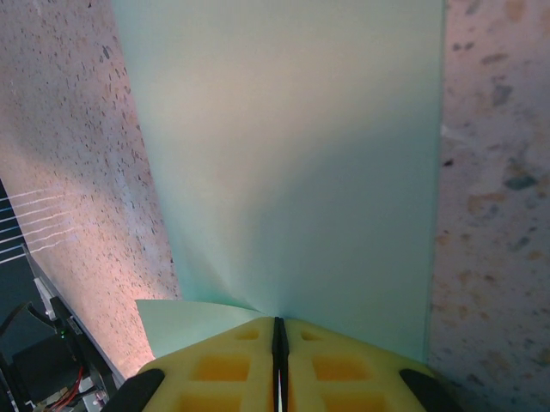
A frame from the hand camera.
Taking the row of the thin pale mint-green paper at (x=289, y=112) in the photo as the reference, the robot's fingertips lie below it.
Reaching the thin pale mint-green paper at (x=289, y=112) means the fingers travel 0.1 cm right, 6.0 cm up and 0.2 cm forward.
